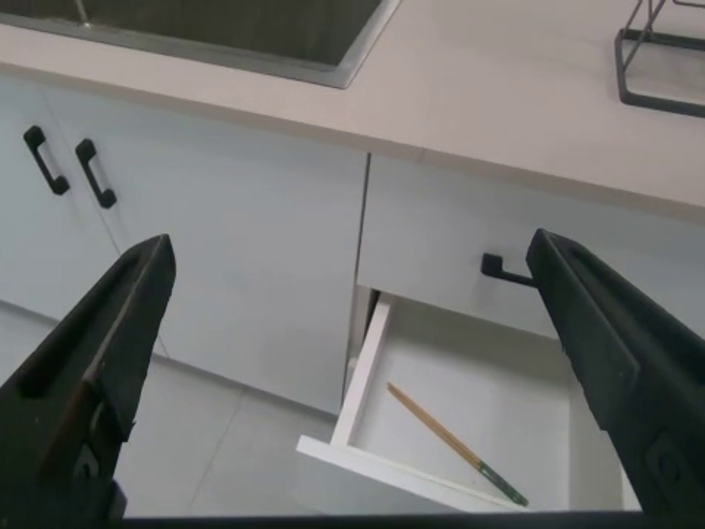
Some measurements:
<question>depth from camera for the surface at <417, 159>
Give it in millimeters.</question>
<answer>439 mm</answer>
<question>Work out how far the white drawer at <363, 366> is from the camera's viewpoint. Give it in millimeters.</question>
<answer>601 mm</answer>
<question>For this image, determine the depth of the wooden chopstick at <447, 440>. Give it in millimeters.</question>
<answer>690 mm</answer>
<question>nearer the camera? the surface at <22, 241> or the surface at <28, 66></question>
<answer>the surface at <28, 66></answer>
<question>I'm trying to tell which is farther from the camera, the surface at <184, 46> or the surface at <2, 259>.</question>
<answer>the surface at <2, 259></answer>
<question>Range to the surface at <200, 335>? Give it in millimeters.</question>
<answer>870 mm</answer>
